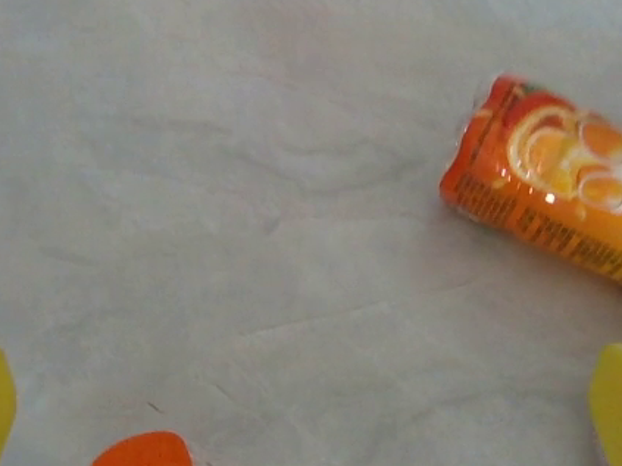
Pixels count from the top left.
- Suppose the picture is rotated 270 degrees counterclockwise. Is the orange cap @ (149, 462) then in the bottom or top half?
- top
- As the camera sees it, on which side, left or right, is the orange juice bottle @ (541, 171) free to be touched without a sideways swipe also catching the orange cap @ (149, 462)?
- right
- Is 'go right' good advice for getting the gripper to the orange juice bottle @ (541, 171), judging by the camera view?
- yes
